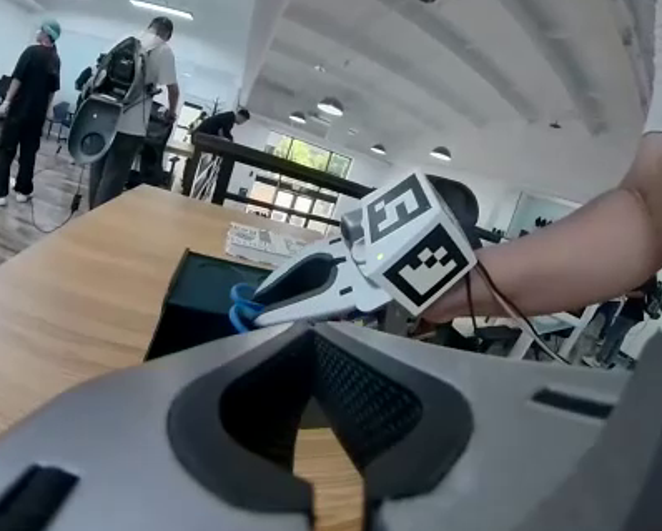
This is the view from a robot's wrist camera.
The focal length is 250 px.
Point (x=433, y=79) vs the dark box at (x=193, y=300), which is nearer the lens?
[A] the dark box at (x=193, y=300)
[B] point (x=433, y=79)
[A]
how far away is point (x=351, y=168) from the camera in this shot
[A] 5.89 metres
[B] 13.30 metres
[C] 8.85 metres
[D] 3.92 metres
[A]
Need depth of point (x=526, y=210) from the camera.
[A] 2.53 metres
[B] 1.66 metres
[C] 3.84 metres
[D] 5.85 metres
[D]
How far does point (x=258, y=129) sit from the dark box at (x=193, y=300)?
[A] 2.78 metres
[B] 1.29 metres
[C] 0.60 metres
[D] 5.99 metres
[D]
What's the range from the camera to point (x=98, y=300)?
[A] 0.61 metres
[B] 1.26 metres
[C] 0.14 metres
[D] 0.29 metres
[D]
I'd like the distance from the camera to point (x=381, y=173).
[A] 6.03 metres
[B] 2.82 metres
[A]
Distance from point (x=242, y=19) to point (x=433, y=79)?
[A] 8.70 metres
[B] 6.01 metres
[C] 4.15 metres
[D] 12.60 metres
[C]
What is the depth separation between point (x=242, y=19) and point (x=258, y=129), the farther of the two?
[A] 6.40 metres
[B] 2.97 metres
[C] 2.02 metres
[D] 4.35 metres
[C]
